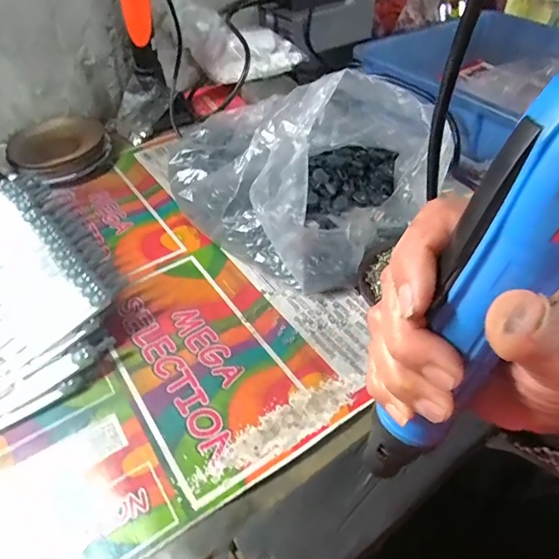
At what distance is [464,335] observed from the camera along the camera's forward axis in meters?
0.165

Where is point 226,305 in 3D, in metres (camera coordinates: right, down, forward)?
(-0.047, 0.023, 0.409)

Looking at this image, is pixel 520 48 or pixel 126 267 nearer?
pixel 126 267

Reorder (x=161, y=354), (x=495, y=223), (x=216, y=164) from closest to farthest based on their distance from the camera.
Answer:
(x=495, y=223) → (x=161, y=354) → (x=216, y=164)

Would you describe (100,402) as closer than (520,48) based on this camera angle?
Yes

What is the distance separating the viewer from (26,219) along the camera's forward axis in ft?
1.468

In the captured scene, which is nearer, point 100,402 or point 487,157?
point 100,402

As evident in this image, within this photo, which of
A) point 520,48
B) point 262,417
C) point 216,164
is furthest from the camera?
point 520,48

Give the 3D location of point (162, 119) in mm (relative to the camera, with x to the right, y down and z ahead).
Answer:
(-163, -223, 636)

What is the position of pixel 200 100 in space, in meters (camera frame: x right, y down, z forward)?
(-0.123, -0.278, 0.710)

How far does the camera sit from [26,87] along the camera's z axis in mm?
592

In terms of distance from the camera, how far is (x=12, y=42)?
1.835 ft

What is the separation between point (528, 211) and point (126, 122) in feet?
1.991

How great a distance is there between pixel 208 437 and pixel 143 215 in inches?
11.02

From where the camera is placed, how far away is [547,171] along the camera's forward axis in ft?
0.408

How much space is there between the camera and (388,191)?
1.653 ft

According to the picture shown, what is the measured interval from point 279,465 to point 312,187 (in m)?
0.305

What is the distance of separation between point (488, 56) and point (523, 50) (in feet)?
0.261

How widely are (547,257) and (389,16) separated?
83.2cm

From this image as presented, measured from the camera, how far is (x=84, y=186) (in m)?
0.547

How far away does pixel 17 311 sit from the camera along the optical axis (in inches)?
14.76

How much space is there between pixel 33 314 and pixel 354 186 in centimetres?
34.8

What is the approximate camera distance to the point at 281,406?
334mm
